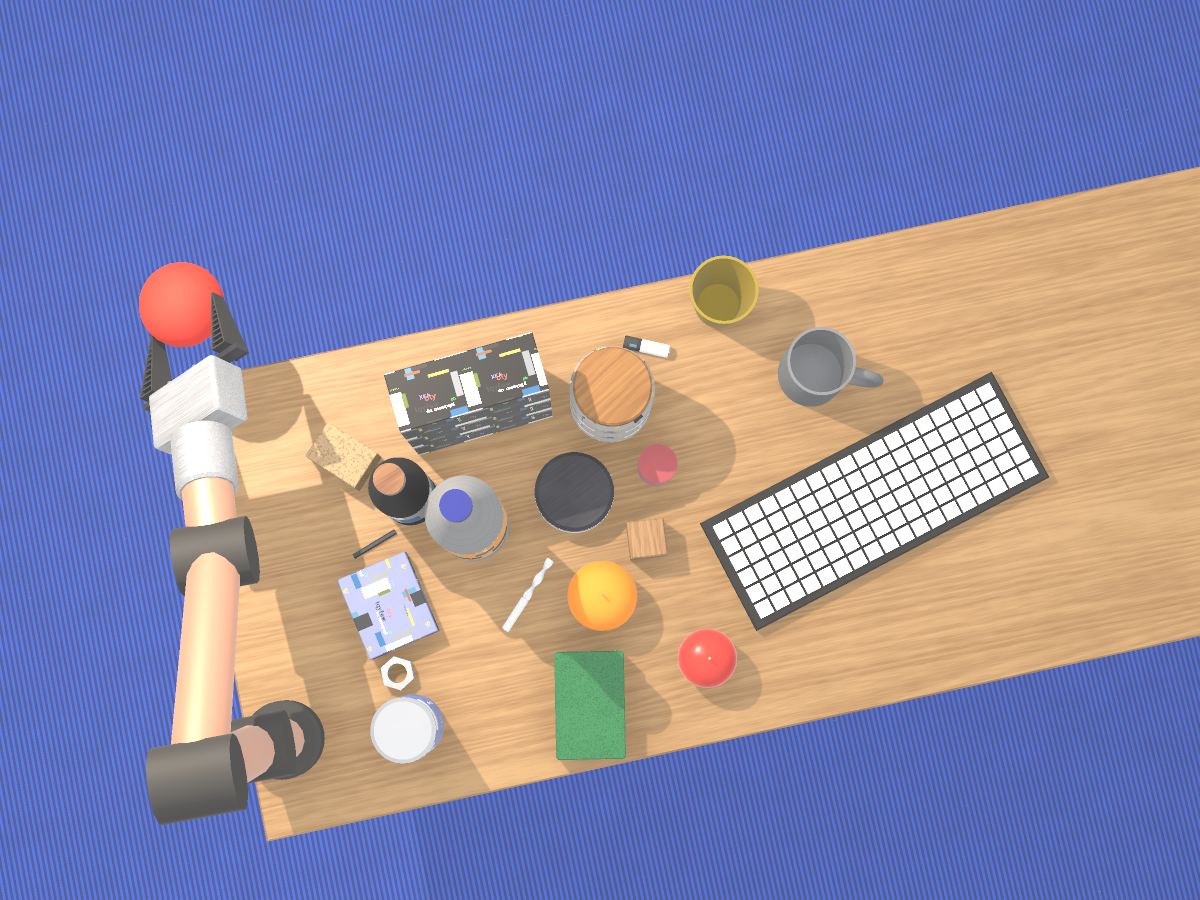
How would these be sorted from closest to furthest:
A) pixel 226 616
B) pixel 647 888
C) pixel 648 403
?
pixel 226 616 < pixel 648 403 < pixel 647 888

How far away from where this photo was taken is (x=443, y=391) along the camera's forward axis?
5.924 ft

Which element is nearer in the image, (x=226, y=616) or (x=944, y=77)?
(x=226, y=616)

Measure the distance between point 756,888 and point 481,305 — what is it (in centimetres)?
101.0

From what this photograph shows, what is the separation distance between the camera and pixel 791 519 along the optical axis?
199.5cm

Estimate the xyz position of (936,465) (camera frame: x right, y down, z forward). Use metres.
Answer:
(0.363, 0.017, 2.006)

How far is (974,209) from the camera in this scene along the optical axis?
117.77 inches

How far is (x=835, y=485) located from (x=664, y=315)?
26.3 centimetres

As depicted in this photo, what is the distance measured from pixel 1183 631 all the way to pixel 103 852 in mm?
1696

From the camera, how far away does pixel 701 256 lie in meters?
2.978

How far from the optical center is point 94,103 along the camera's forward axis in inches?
117.86

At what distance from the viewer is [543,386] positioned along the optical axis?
180.7 centimetres

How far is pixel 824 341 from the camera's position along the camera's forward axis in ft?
6.564

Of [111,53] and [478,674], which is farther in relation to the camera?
[111,53]

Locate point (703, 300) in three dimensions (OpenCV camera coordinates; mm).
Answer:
(113, -163, 2032)

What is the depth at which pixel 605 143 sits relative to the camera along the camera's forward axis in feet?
9.830

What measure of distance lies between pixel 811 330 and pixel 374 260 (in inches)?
47.17

